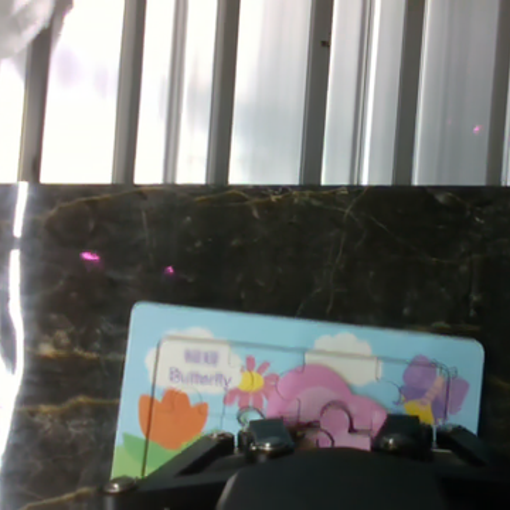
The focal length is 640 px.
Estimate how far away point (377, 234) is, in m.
0.27
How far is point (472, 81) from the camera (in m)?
0.28
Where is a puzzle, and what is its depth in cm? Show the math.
Pixel: (224, 369)
Endpoints: (124, 388), (476, 426)
Size in pixels = sqrt((476 - 124)^2 + (426 - 388)^2) = 354 px
Physical size ≈ 14.7 cm
Depth = focal length * physical size / size in pixels = 640 * 14.7 / 354 = 26.6 cm
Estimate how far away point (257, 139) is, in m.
0.28
